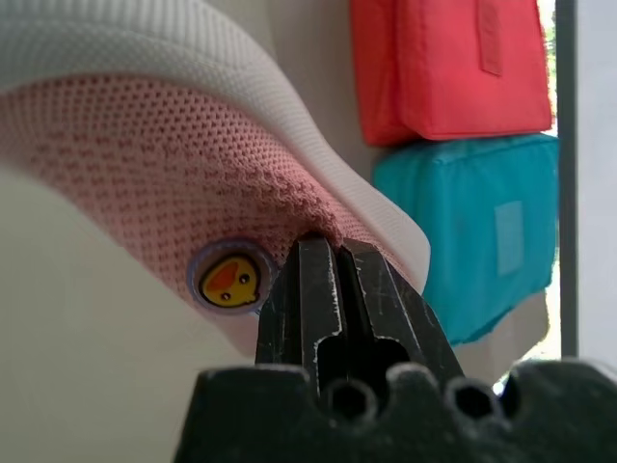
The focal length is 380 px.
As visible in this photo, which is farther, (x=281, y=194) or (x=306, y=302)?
(x=281, y=194)

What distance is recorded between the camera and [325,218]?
0.094m

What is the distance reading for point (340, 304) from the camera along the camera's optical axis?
0.067 m

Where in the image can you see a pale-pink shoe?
(145, 163)

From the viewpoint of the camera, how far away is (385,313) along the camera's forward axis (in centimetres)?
6.6

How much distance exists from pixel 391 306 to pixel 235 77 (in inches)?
2.66

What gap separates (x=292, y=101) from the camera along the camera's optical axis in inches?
4.29

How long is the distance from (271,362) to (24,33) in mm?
88

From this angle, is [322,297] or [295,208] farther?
[295,208]

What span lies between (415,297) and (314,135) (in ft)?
0.207

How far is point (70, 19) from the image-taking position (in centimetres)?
8.5

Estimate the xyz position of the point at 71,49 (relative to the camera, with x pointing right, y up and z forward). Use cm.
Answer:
(-5.4, 4.2, 8.8)

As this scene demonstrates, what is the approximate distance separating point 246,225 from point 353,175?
62 mm

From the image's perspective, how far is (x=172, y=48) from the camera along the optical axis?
93 mm

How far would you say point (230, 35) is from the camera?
0.332 feet

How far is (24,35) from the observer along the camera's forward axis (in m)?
0.083

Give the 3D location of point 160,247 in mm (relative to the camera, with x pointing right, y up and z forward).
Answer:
(-36, -4, 97)

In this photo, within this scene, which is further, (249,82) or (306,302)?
(249,82)

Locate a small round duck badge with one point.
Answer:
[228, 275]
